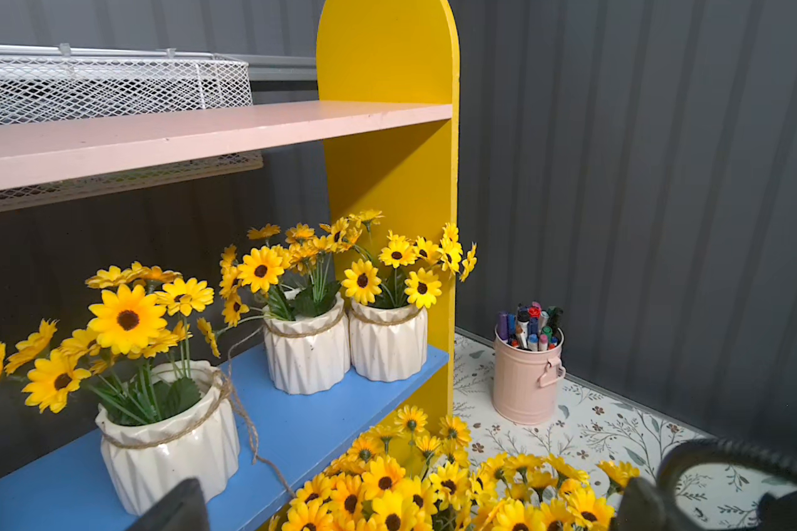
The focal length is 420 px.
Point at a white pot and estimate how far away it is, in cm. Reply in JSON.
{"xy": [200, 454], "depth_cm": 31.8}
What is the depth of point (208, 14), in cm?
52.6
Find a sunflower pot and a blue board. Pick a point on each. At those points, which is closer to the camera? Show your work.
Sunflower pot: pixel (308, 357), depth ≈ 43.1 cm
Blue board: pixel (49, 514), depth ≈ 32.6 cm
Compare the depths: 32.6 < 43.1
Closer: blue board
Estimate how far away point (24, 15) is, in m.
0.404
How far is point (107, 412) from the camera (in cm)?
31.3
